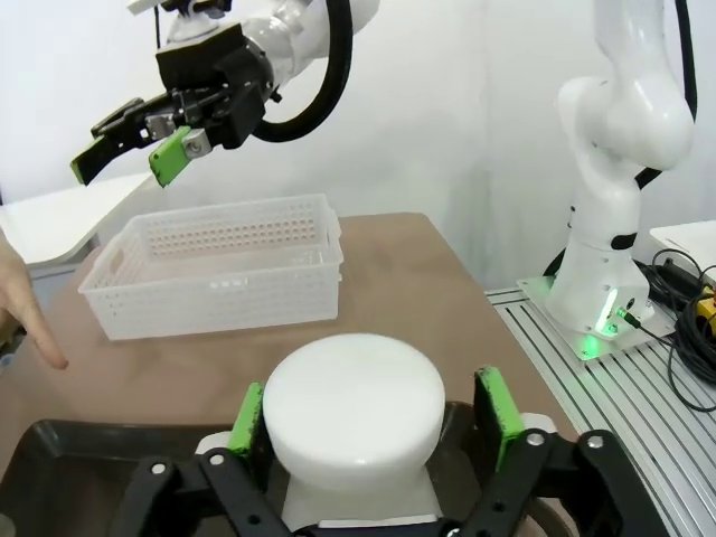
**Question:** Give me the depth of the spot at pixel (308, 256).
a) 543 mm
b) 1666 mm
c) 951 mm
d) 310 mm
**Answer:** a)

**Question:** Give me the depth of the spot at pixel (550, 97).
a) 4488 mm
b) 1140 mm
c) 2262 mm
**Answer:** b)

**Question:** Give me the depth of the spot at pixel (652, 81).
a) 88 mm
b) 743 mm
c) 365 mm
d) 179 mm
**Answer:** c)

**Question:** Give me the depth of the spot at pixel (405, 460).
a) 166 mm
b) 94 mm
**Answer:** b)

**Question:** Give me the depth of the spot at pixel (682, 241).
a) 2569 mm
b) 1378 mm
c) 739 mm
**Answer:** c)

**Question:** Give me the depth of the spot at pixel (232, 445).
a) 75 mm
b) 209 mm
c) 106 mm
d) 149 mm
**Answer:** c)

